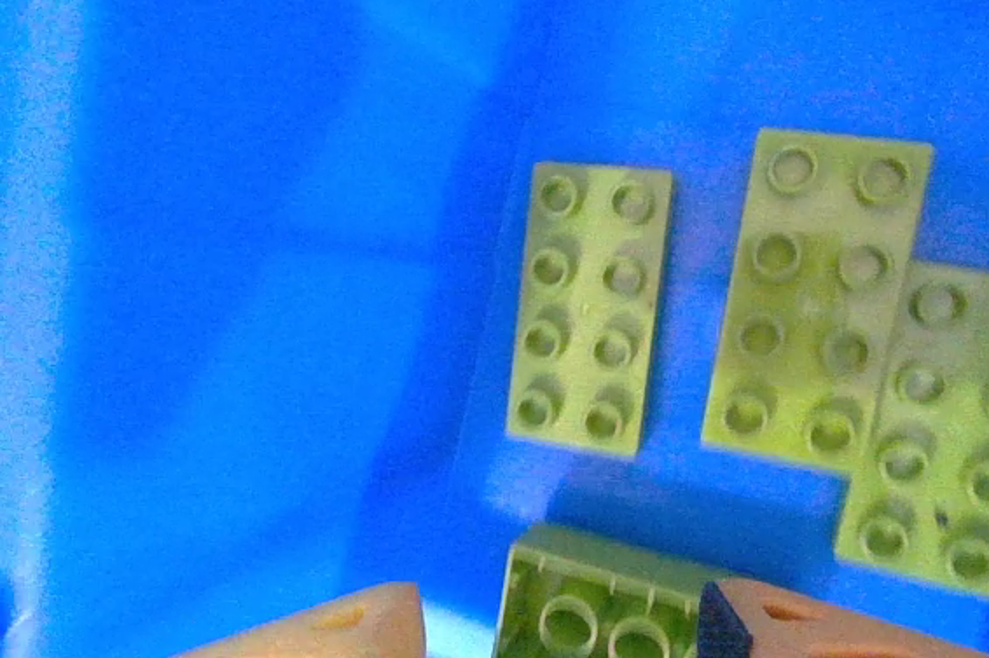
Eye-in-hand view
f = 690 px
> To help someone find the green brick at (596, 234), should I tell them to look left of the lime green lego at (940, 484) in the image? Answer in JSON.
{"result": "yes"}
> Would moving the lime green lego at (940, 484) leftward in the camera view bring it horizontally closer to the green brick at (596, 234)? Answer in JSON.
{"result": "yes"}
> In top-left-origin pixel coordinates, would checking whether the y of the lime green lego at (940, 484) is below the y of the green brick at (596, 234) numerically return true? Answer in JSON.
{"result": "no"}
